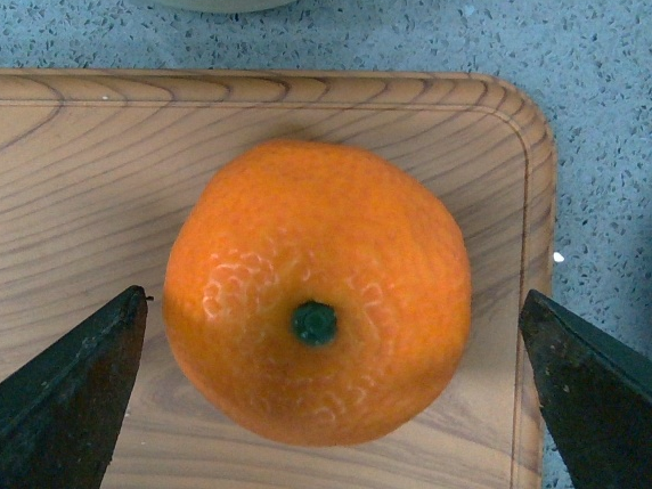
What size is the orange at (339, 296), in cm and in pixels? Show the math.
Real span ≈ 6.4 cm
Opposite edges: (166, 280), (469, 309)
Apparent span = √((469 − 166)² + (309 − 280)²) = 304 px
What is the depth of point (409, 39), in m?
0.16
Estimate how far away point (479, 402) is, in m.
0.15
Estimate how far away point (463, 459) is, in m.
0.15
